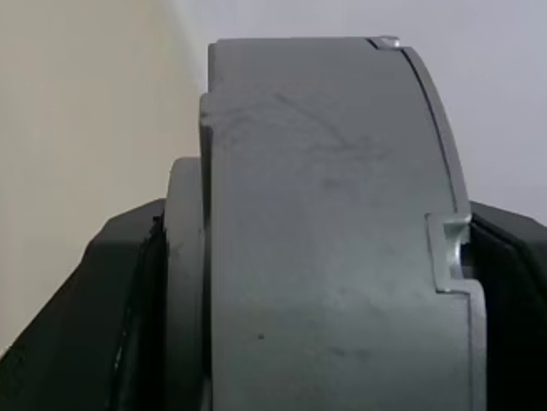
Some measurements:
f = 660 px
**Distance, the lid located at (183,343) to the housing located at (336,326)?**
0.018 m

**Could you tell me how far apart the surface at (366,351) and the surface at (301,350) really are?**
0.006 m

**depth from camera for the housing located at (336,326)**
0.067 m

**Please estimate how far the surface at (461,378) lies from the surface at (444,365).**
0.002 m

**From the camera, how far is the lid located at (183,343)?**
0.073 m

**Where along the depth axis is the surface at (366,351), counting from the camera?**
0.066 m

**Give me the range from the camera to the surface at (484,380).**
0.068 m

